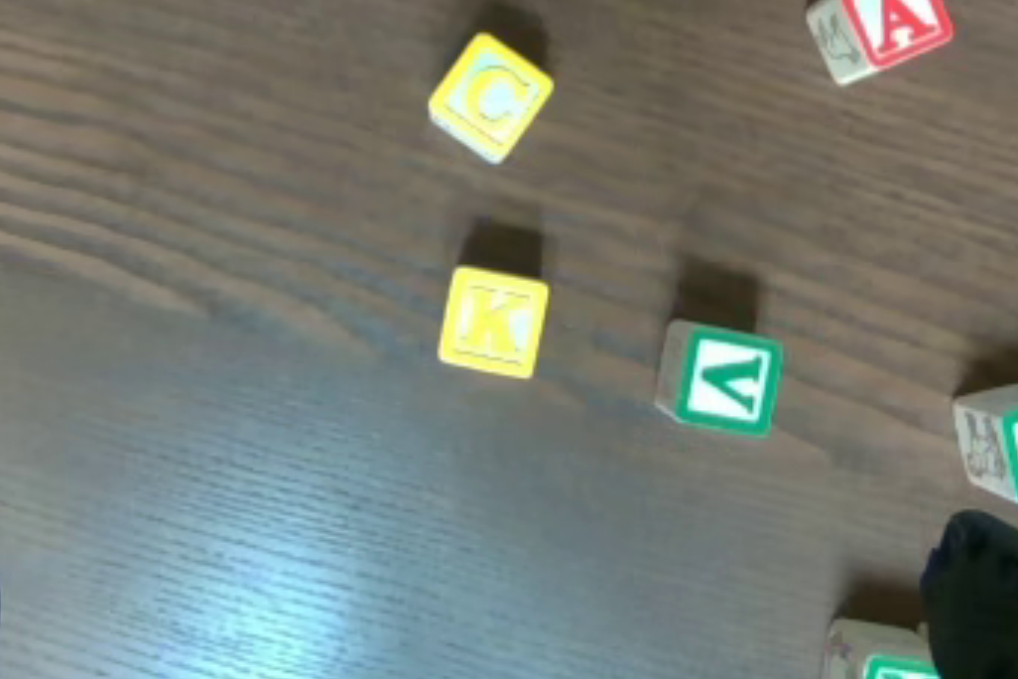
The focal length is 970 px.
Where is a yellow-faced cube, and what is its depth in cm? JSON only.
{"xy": [492, 93], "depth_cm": 30.4}
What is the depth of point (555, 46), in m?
0.335
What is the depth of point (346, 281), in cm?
33.3
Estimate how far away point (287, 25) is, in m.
0.335
